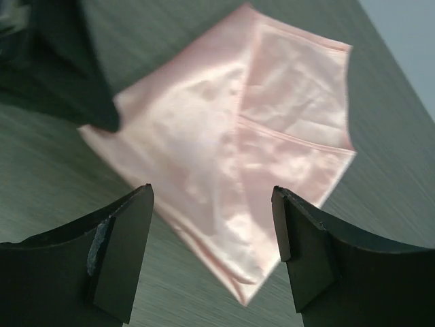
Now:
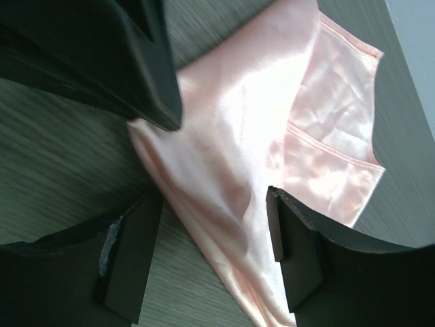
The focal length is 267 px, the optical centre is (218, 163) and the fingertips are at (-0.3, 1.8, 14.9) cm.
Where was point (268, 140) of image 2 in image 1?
[215, 132]
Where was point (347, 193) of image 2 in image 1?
[313, 175]
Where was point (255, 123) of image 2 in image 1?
[200, 119]
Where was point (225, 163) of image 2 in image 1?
[166, 153]
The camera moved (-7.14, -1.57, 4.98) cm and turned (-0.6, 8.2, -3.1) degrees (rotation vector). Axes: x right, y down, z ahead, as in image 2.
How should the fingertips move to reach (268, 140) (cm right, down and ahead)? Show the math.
Match in image 1: (215, 132)
Lens distortion: small
Corrected for the turn = (215, 132) rotated by (0.6, -8.2, 3.1) degrees = (178, 128)
Shift in x = 178 − 268 = -90 px
Pixels from centre = 178 − 218 = -40 px
Depth = (focal length × move right − pixels from centre × move ahead) ÷ shift = (267 × (-7.14) − (-40) × 4.98) ÷ (-90) = (-1906.38 − (-199.2)) ÷ (-90) = -1707.18 ÷ (-90) = 19.0 cm
Right of the camera = (x − centre x) × depth ÷ focal length = (268 − 218) × 19.0 ÷ 267 = 3.6 cm
Down from the camera = (y − centre y) × depth ÷ focal length = (140 − 163) × 19.0 ÷ 267 = -1.6 cm
From the fingertips = (right, down, depth) − fingertips = (3.6, -1.6, 19.0) − (-0.3, 1.8, 14.9) = (3.9, -3.4, 4.1) cm
Between the fingers? no
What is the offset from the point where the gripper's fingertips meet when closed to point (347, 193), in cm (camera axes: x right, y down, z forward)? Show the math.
Match in image 1: (313, 175)
Lens distortion: small
Corrected for the turn = (313, 175) rotated by (0.6, -8.2, 3.1) degrees = (271, 176)
Shift in x = 271 − 347 = -76 px
Pixels from centre = 271 − 218 = 53 px
Depth = (focal length × move right − pixels from centre × move ahead) ÷ shift = (267 × (-7.14) − 53 × 4.98) ÷ (-76) = (-1906.38 − 263.94) ÷ (-76) = -2170.32 ÷ (-76) = 28.6 cm
Right of the camera ≈ 14.0 cm
Down from the camera ≈ 3.3 cm
From the fingertips = (right, down, depth) − fingertips = (14.0, 3.3, 28.6) − (-0.3, 1.8, 14.9) = (14.3, 1.5, 13.7) cm
Between the fingers? no
